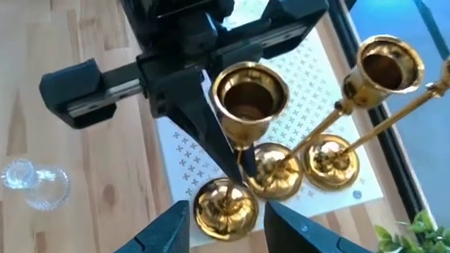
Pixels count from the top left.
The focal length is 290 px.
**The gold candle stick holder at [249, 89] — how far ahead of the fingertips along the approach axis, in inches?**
1.3

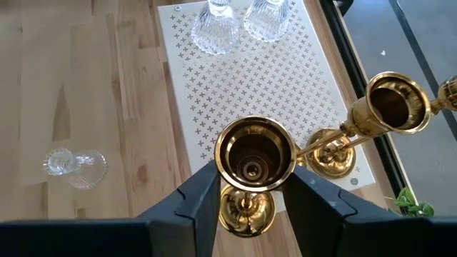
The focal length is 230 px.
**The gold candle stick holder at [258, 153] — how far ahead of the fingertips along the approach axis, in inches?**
0.3

